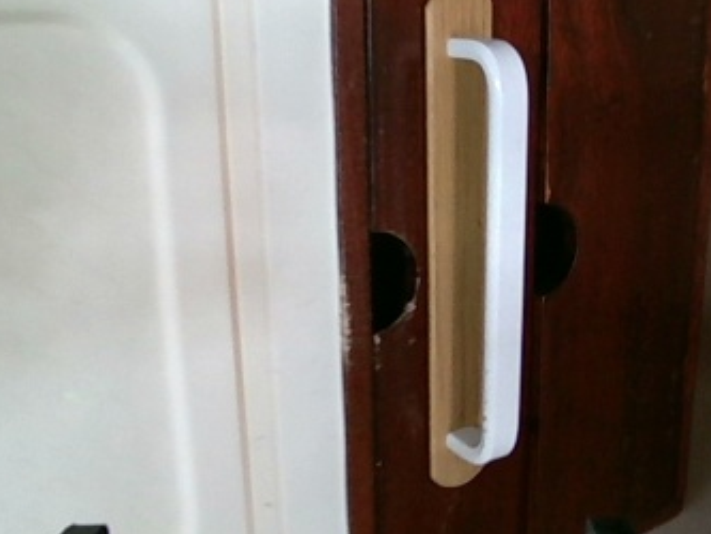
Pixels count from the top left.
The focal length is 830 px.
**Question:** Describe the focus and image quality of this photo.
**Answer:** Slightly soft and grainy.

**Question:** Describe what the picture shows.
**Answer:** A white handle on a pale wood strip is fixed to dark reddish-brown wood with two dark cutouts, beside a white panel with a raised or recessed curved line.

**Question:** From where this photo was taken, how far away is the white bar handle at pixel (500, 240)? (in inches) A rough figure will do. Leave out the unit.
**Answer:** 12

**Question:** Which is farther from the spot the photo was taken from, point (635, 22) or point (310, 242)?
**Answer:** point (635, 22)

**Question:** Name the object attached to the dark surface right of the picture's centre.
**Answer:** It is a white bar handle mounted on a pale wood strip.

